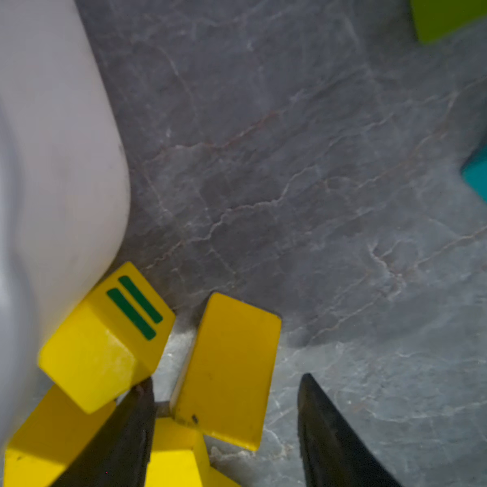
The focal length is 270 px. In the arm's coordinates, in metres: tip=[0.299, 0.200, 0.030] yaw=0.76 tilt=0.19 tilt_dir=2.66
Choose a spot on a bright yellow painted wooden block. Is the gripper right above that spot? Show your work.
Bright yellow painted wooden block: pixel (57, 430)
Going straight down, the gripper lands at: (224, 393)
Offset right in the image: about -0.064 m
Offset up in the image: about -0.021 m
Image right, in the arm's axes = (cos(yaw), sin(yaw)) = (cos(0.76), sin(0.76)) = (0.725, 0.689)
Image up, in the arm's axes = (-sin(yaw), cos(yaw)) = (-0.689, 0.725)
Move = offset right * image right + offset up * image up = -0.064 * (0.725, 0.689) + (-0.021) * (-0.689, 0.725) = (-0.032, -0.059) m
New position = tip + move = (0.299, 0.200) + (-0.032, -0.059) = (0.267, 0.141) m
Distance to move = sqrt((-0.032)^2 + (-0.059)^2) = 0.067 m
Lined up (within 0.02 m)? 0.067 >= 0.02, so no
